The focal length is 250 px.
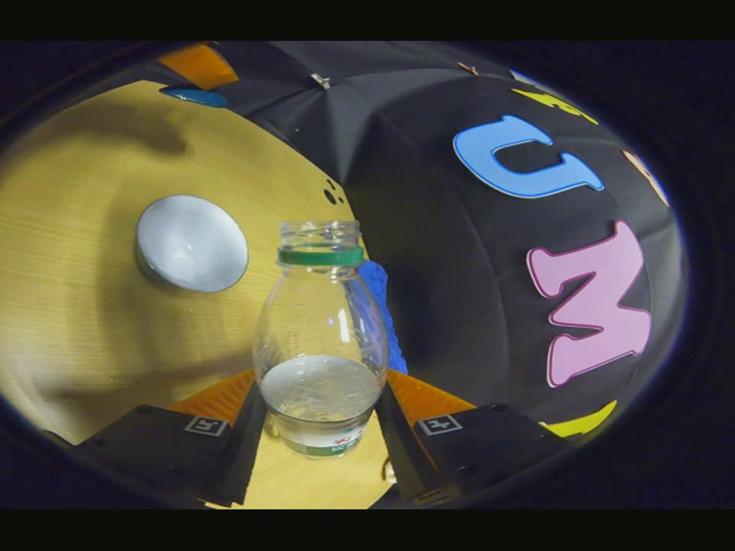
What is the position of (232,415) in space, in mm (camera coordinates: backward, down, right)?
(-72, 61, -50)

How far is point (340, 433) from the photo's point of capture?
0.321ft

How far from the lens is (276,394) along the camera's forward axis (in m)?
0.09

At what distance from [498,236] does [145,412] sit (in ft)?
2.04

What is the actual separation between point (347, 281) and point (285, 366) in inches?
1.78

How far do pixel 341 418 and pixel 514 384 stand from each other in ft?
1.62

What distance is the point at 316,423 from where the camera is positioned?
9.2cm

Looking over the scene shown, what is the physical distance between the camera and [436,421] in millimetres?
76

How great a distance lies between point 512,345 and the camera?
17.55 inches

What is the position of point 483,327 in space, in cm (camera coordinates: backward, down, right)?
(-49.2, 11.7, 25.5)

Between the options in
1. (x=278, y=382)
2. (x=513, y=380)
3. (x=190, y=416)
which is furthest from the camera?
(x=513, y=380)

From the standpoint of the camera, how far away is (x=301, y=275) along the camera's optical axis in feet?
0.30

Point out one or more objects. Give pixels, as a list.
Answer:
- teacup (192, 244)

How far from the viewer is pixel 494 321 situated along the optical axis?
19.00 inches

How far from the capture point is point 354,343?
0.10 metres

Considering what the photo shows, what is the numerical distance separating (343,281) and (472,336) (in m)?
0.49

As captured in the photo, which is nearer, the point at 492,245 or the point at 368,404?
the point at 368,404

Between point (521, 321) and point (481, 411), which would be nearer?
point (481, 411)
